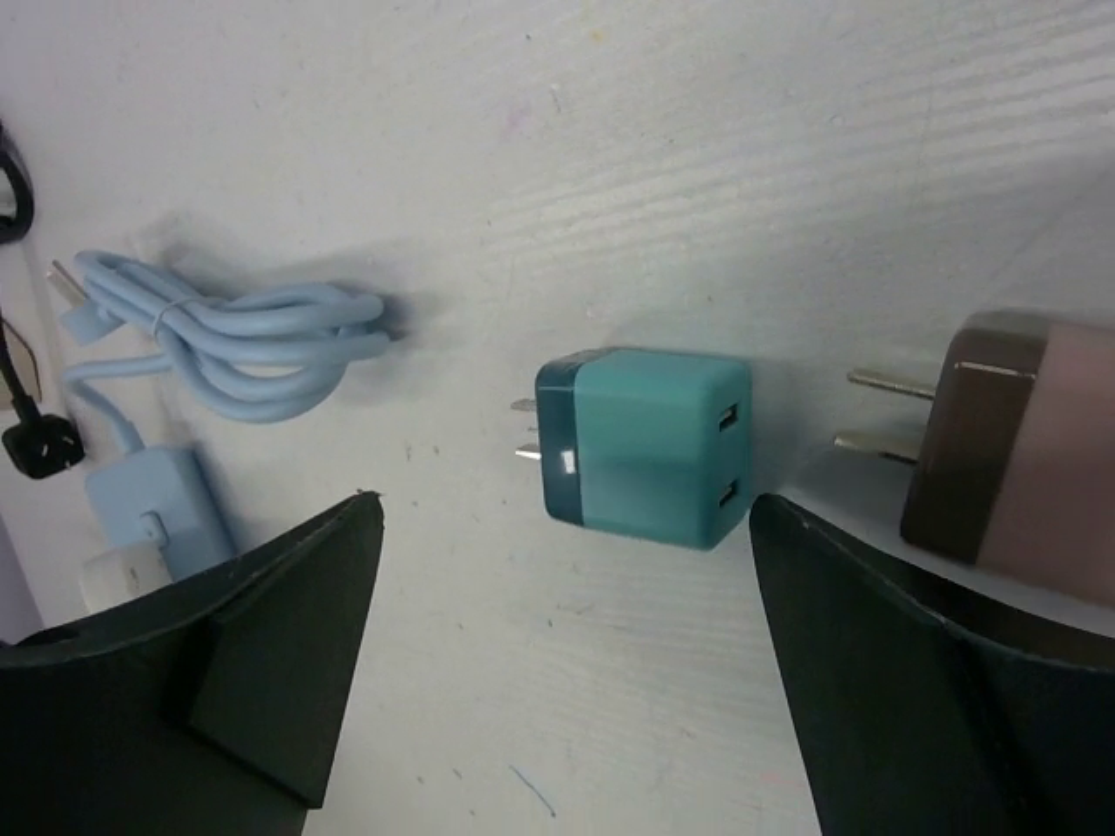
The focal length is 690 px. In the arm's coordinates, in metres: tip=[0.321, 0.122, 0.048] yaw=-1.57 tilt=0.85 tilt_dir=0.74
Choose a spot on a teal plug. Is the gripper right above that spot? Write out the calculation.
Teal plug: at (645, 448)
Where the gripper would land: (600, 493)
Error right in the image ≈ 0.011 m
Error up in the image ≈ 0.013 m
Image right, in the arm's axes = (cos(yaw), sin(yaw)) = (cos(-1.57), sin(-1.57)) = (0.001, -1.000)
Image up, in the arm's axes = (-sin(yaw), cos(yaw)) = (1.000, 0.001)
Move = error right · image right + error up · image up = 0.011 · (0.001, -1.000) + 0.013 · (1.000, 0.001) = (0.013, -0.011) m
Target = tip + move = (0.321, 0.122) + (0.013, -0.011) = (0.334, 0.111) m
Length of the move = √(0.013² + (-0.011)²) = 0.017 m
Lined up (within 0.02 m)? 0.017 < 0.02, so yes
